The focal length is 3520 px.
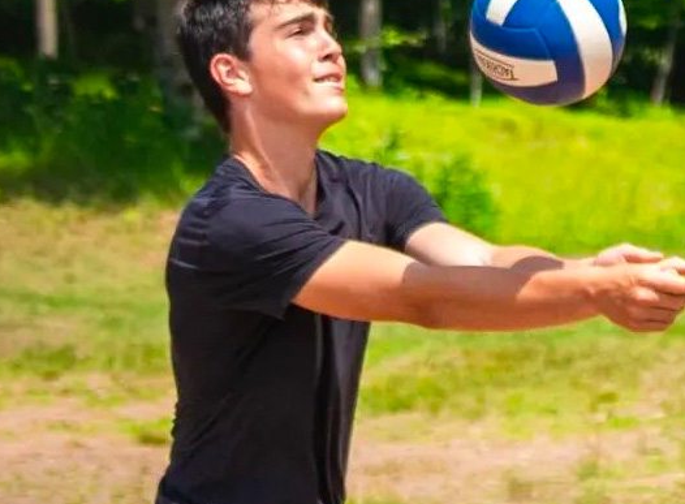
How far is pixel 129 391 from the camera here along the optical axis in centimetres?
2024

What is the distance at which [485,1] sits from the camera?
29.2 ft

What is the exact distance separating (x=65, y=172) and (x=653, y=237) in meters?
6.11

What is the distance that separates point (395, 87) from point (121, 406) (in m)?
49.2

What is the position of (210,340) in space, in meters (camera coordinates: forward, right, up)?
(7.10, -0.27, -0.18)

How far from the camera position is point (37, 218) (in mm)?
33003

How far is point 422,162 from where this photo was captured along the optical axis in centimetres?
3844

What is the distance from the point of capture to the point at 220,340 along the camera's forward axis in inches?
279

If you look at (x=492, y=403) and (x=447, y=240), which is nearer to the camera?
(x=447, y=240)

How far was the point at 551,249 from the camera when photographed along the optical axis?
33.5m

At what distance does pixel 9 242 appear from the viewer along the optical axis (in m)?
30.8

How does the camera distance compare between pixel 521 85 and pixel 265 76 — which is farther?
pixel 521 85

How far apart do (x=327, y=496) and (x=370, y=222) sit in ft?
2.28

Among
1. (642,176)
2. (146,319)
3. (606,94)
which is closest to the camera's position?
(146,319)

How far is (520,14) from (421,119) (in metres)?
46.7

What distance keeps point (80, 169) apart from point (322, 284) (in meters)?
29.9

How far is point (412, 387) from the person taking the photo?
770 inches

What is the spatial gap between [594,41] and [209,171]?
2894 cm

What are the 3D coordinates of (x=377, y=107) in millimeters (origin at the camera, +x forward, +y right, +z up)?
(55201, 541, 2267)

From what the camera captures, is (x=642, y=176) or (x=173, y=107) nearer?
(x=173, y=107)

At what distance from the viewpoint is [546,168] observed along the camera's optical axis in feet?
169

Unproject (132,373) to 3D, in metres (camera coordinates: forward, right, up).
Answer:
(21.26, -1.27, -0.73)

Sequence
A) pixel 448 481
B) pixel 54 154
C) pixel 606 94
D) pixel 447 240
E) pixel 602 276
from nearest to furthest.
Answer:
pixel 602 276 → pixel 447 240 → pixel 448 481 → pixel 54 154 → pixel 606 94
